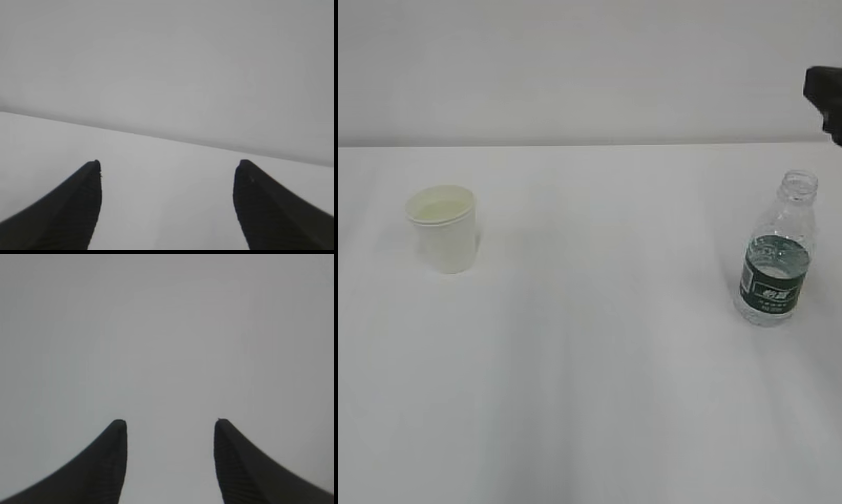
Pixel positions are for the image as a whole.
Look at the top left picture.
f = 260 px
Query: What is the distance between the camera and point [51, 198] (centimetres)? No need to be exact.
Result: around 8 cm
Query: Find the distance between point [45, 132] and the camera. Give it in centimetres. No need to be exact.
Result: around 49 cm
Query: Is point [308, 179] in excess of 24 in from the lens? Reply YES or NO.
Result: NO
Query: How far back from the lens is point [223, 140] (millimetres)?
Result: around 510 mm
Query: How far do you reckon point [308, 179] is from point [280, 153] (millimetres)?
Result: around 73 mm
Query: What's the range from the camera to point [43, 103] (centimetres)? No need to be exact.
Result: around 56 cm
